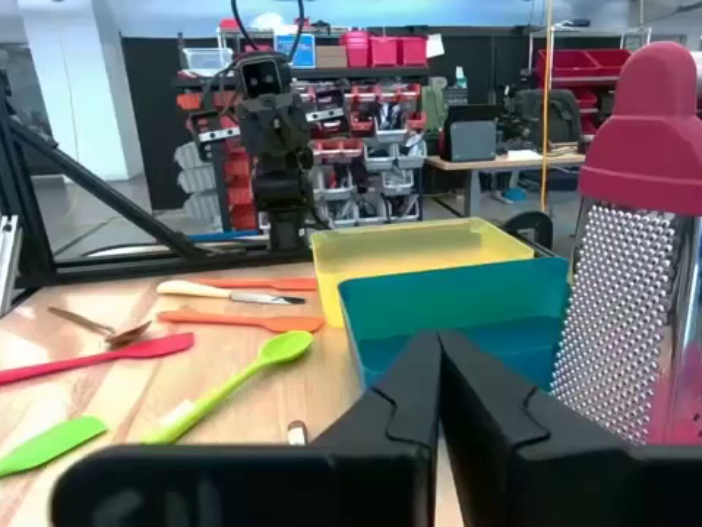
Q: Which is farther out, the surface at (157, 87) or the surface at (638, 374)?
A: The surface at (157, 87).
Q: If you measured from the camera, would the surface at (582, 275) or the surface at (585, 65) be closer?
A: The surface at (582, 275).
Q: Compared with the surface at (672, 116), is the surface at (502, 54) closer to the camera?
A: No.
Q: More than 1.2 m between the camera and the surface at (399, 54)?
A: Yes.
